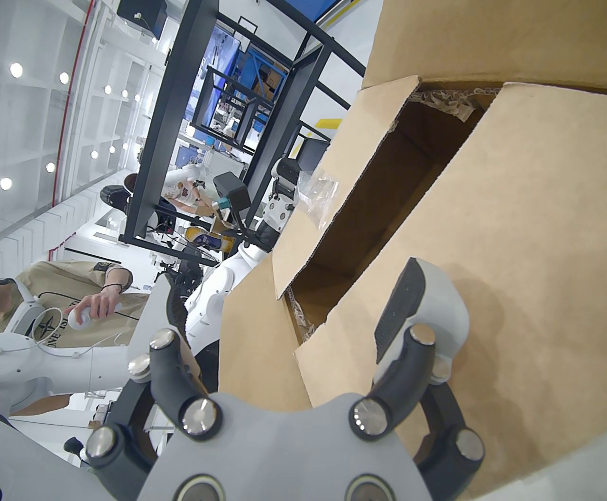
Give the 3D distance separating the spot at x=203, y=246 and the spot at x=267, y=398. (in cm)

78.8 centimeters.

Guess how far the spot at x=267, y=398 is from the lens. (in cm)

20.5 centimeters.

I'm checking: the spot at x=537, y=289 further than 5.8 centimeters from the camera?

Yes.

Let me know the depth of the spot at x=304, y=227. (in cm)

26.8 centimeters.

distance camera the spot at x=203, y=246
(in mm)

900 millimeters.

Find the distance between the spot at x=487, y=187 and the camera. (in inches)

4.3 inches.

